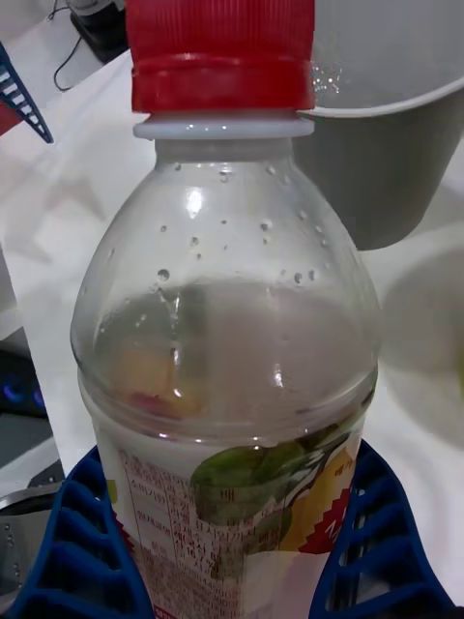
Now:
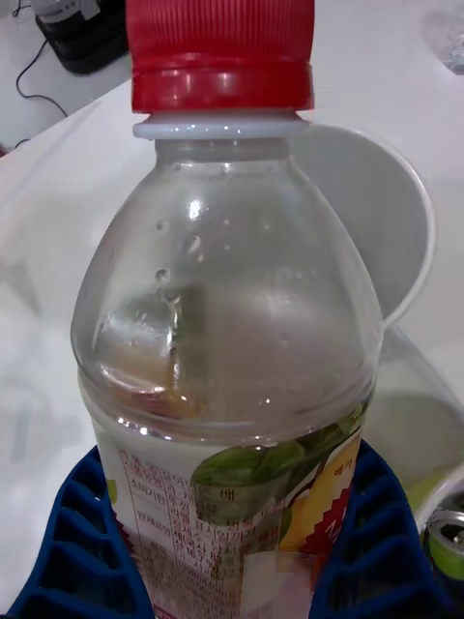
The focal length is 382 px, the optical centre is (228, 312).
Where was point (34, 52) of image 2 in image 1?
[70, 49]
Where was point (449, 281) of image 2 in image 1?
out of view
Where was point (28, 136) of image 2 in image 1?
hidden
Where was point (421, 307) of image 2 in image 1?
out of view
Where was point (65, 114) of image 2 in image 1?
hidden
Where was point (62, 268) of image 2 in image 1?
[122, 178]
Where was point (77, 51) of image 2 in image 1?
[110, 41]
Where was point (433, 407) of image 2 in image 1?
out of view
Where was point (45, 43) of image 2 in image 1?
[80, 38]
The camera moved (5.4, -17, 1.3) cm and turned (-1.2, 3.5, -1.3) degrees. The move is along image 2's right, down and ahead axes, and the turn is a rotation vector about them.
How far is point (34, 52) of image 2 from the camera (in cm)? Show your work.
Match in image 1: (70, 49)
Lens distortion: too large to triangulate
Depth by eye: about 221.4 cm
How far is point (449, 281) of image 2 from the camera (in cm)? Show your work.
Match in image 1: out of view, so can't triangulate
Depth by eye: about 45.9 cm
